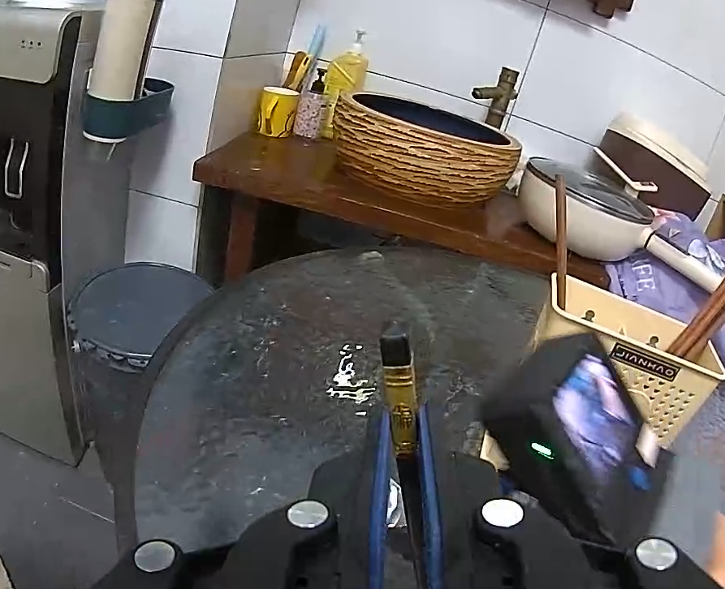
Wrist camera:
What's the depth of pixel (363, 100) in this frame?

It's 104 centimeters away.

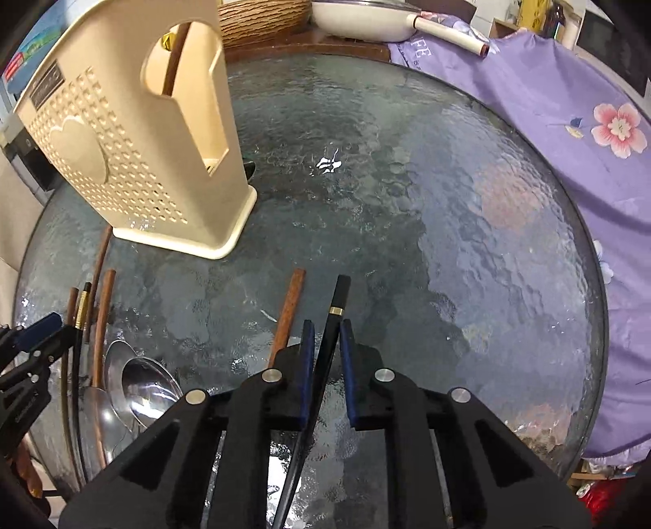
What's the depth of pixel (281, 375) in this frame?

It's 7 centimeters away.

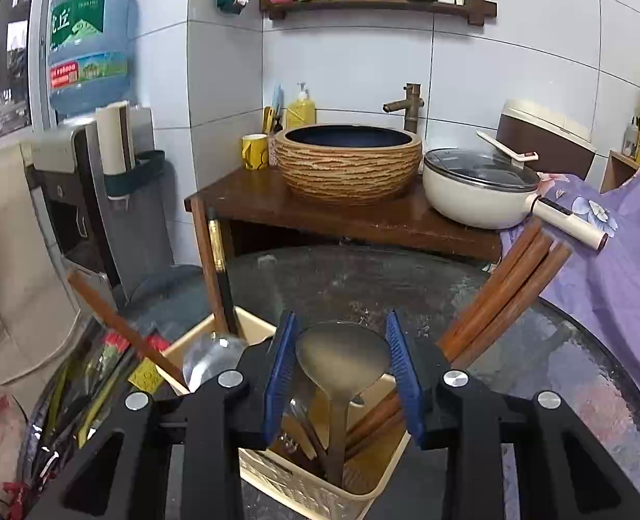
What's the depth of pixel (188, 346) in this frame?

It's 19 centimeters away.

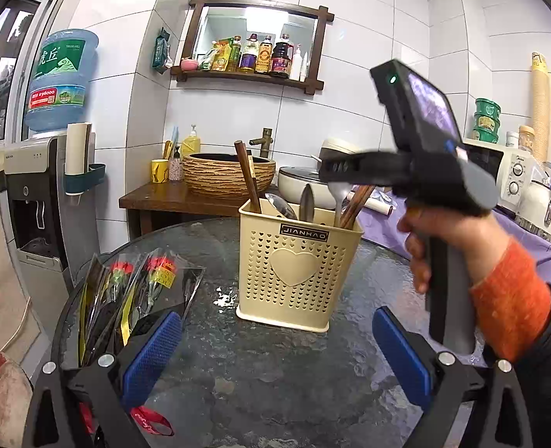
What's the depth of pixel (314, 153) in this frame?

It's 125 centimeters away.

